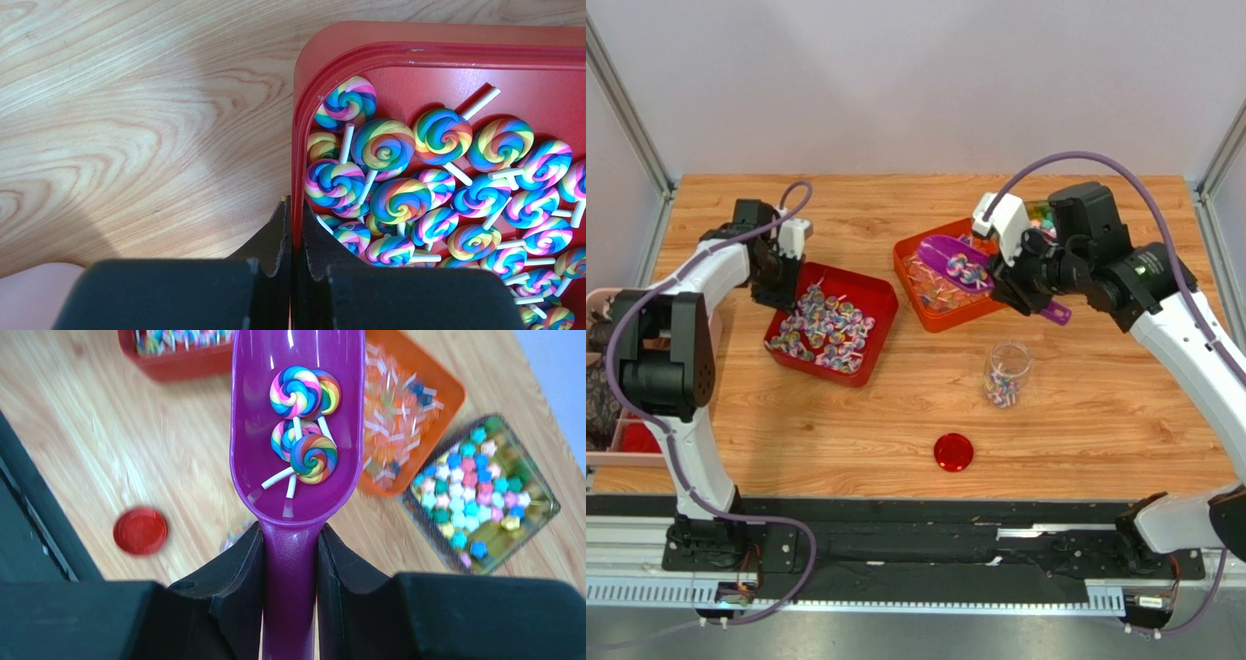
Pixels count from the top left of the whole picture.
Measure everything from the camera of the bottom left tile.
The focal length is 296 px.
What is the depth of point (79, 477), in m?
0.375
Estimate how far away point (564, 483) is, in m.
0.474
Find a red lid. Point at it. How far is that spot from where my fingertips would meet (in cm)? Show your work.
Where the fingertips would meet: at (287, 528), depth ≈ 14.9 cm
Red lid: at (139, 531), depth ≈ 37.9 cm
Ahead = object depth − fingertip depth = 37.9 − 14.9 = 23.0 cm
Right of the fingertips ≈ -19.2 cm
Down from the fingertips ≈ 3.1 cm
Straight-line distance = √(ahead² + right² + down²) = √(23.0² + (-19.2)² + 3.1²) = 30.1 cm
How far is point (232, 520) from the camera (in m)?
0.401
